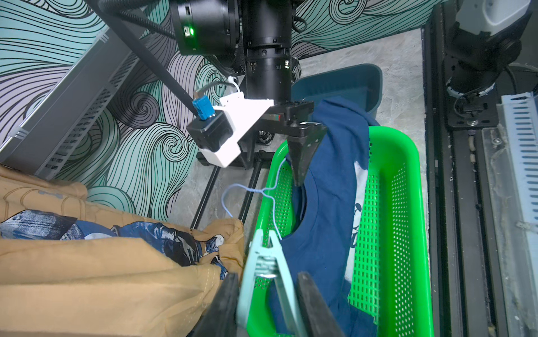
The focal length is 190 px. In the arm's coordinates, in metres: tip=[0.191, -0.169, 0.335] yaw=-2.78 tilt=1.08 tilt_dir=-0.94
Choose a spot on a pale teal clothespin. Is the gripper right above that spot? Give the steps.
Pale teal clothespin: at (261, 268)
Where the gripper would land: (274, 280)
Error right in the picture ≈ -0.009 m
Error up in the picture ≈ 0.005 m
Picture right, in the arm's axes = (cos(yaw), sin(yaw)) = (cos(-2.78), sin(-2.78)) = (-0.935, -0.354)
Picture up, in the arm's axes = (-sin(yaw), cos(yaw)) = (0.354, -0.935)
Move = error right · picture right + error up · picture up = -0.009 · (-0.935, -0.354) + 0.005 · (0.354, -0.935) = (0.010, -0.001) m
Goal = tip + move = (0.191, -0.169) + (0.010, -0.001) = (0.201, -0.170) m
Distance to move = √(0.010² + (-0.001)²) = 0.010 m
Lined up (within 0.02 m)? 0.010 < 0.02, so yes
